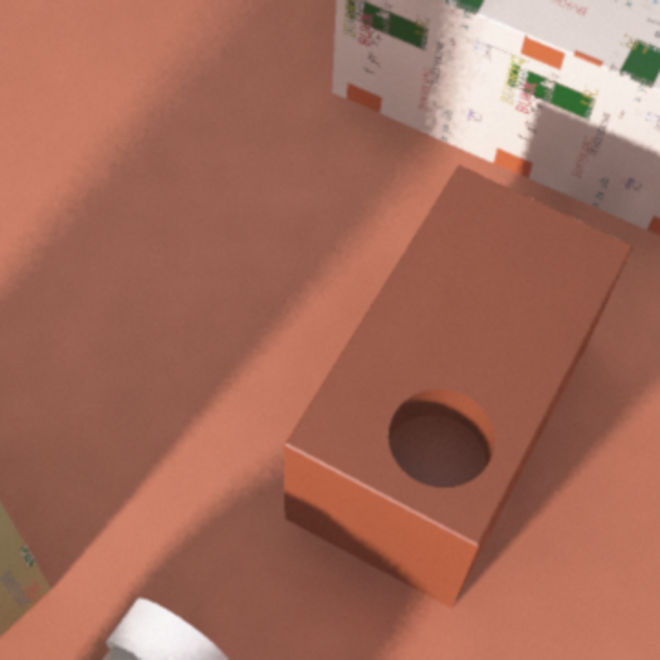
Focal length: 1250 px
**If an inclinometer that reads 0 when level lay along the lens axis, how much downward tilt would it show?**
62 deg

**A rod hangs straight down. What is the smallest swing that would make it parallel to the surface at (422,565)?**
0 deg

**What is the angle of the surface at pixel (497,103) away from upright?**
0 deg

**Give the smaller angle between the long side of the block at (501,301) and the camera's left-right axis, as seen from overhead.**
61 deg

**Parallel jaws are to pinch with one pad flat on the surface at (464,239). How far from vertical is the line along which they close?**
0 deg

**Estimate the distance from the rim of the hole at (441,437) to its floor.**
1.7 cm

